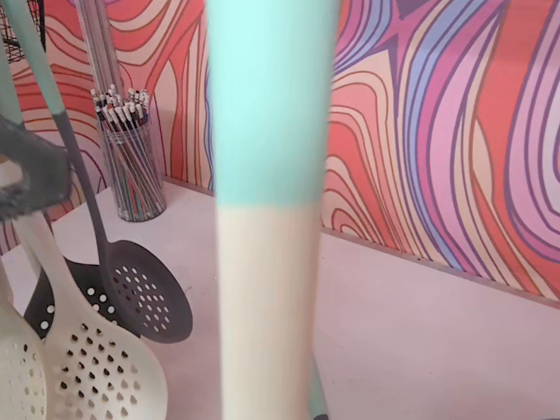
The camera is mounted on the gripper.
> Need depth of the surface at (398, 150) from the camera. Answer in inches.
Approximately 24.8 in
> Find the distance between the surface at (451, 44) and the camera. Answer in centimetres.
Approximately 54.3 cm
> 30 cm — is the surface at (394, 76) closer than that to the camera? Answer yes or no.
No
